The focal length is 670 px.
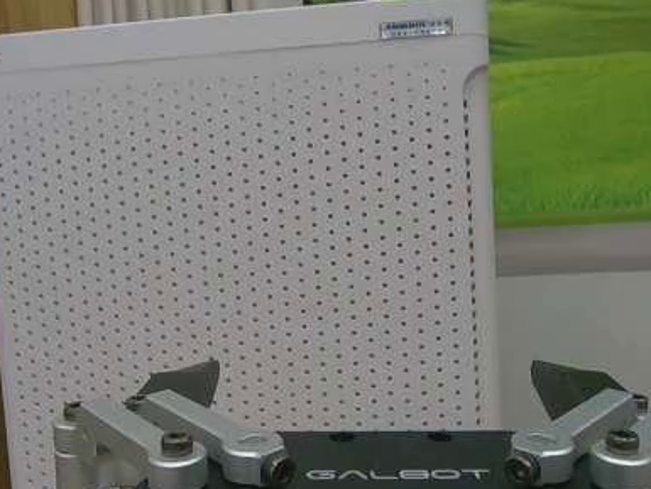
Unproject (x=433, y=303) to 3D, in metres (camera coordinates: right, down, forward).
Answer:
(0.108, 0.059, 0.667)

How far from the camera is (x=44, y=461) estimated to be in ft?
2.456

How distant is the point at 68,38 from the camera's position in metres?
0.691

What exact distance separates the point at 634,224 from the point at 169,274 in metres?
0.807

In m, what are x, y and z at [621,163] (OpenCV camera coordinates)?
(0.501, -0.138, 1.112)

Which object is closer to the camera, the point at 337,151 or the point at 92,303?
the point at 337,151

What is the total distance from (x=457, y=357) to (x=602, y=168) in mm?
613

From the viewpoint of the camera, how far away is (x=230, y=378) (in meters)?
0.706

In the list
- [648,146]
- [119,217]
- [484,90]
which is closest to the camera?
[484,90]

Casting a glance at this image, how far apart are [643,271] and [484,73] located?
0.655 metres

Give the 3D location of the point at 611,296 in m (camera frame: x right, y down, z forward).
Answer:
(0.493, 0.090, 1.142)

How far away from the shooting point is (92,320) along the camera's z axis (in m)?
0.728

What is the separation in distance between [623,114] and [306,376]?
0.749 m

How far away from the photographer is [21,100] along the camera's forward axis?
709mm

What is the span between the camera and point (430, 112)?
2.116 feet

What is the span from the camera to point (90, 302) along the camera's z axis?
72.5cm

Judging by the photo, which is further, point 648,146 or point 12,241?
point 648,146

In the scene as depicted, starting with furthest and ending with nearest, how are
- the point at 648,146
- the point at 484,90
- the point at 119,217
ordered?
the point at 648,146
the point at 119,217
the point at 484,90

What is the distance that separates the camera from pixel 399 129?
65.1cm

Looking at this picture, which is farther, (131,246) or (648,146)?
(648,146)

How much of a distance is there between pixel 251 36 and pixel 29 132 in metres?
0.261

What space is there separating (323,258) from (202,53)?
0.241 m

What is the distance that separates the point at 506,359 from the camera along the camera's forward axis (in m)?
1.178
